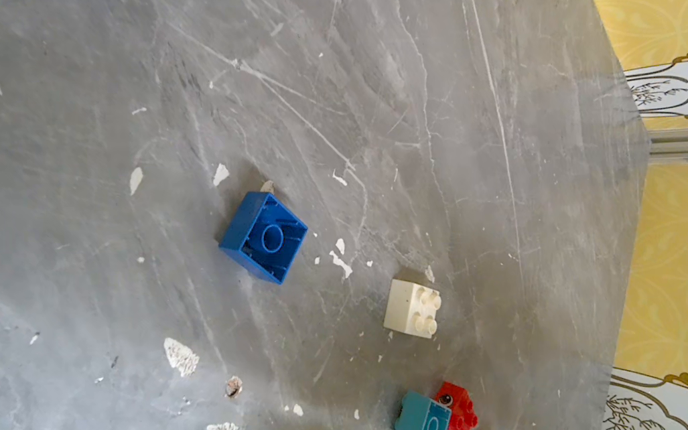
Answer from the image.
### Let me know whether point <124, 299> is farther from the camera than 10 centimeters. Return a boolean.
True

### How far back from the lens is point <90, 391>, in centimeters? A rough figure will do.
18 centimeters.

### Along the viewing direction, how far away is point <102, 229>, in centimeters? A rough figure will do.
18 centimeters.

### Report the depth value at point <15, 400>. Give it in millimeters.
156 millimeters.

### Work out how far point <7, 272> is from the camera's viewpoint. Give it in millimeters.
152 millimeters.

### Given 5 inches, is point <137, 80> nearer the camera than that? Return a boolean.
False

